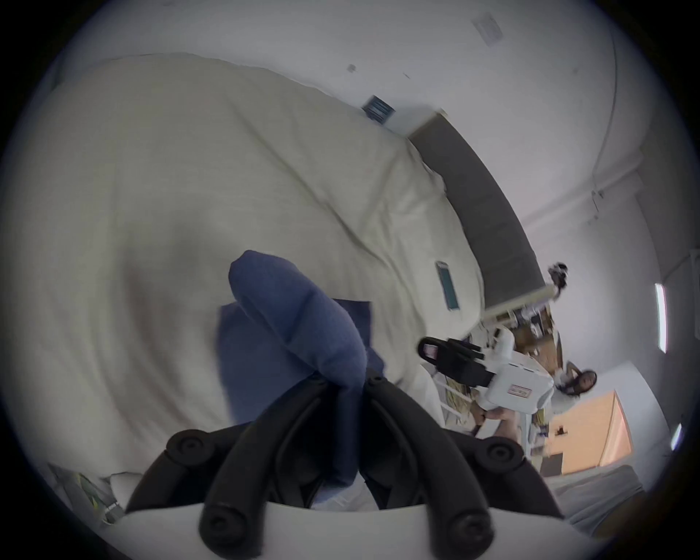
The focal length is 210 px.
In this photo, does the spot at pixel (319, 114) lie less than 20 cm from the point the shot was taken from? No.
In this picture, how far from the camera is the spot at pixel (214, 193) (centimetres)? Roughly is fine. About 25 cm.
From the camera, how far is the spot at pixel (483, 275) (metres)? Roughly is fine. About 0.81 m.
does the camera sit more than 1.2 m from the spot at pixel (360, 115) No.
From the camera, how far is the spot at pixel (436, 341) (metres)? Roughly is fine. About 0.29 m.
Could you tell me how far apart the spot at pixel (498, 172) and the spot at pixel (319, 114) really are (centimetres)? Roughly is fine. About 213 cm.
